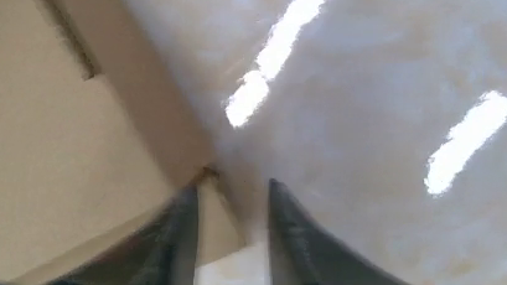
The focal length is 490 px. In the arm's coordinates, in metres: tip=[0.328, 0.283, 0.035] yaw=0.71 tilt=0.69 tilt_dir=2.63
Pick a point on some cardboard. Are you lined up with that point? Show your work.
Cardboard: pixel (0, 166)
Going straight down, the gripper lands at: (247, 173)
Gap right in the image ≈ -0.078 m
Gap up in the image ≈ 0.003 m
Image right, in the arm's axes = (cos(yaw), sin(yaw)) = (cos(0.71), sin(0.71)) = (0.758, 0.652)
Image up, in the arm's axes = (-sin(yaw), cos(yaw)) = (-0.652, 0.758)
Move = gap right * image right + gap up * image up = -0.078 * (0.758, 0.652) + 0.003 * (-0.652, 0.758) = (-0.061, -0.049) m
New position = tip + move = (0.328, 0.283) + (-0.061, -0.049) = (0.267, 0.234) m
Distance to move = sqrt((-0.061)^2 + (-0.049)^2) = 0.078 m
Lined up (within 0.02 m)? 0.078 >= 0.02, so no
